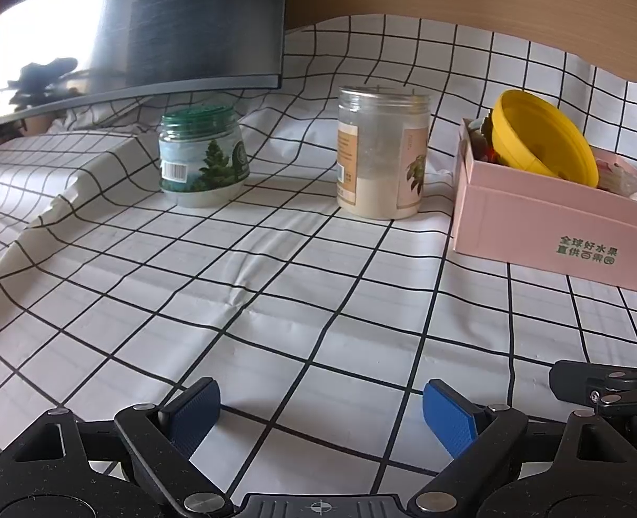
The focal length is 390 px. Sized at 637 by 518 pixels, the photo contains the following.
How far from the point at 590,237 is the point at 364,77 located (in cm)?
34.2

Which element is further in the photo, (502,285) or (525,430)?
(502,285)

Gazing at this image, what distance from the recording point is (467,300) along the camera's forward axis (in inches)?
8.53

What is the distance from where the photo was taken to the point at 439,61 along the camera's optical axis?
43.8 cm

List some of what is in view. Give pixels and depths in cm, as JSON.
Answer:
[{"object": "green-lidded jar", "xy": [203, 156], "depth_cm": 30.9}, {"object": "monitor", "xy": [140, 25], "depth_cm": 42.9}, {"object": "cloth", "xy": [266, 288], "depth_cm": 22.5}]

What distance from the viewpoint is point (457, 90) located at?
427 millimetres

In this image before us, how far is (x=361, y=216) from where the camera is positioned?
0.31m

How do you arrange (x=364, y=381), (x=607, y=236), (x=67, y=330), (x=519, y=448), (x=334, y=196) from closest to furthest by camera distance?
(x=519, y=448) < (x=364, y=381) < (x=67, y=330) < (x=607, y=236) < (x=334, y=196)

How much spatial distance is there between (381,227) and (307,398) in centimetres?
16.9

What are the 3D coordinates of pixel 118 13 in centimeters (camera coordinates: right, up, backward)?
(-28.6, 36.2, -43.2)

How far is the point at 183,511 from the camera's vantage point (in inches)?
2.08

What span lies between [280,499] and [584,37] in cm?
54.4

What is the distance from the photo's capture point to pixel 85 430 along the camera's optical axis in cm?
8.2

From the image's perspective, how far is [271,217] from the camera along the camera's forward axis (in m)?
0.31

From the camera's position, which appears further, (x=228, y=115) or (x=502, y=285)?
(x=228, y=115)

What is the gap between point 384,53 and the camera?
1.529 ft

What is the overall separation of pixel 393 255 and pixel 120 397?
0.612 ft

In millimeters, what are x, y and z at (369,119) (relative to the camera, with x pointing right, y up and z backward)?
(37, 103, -275)
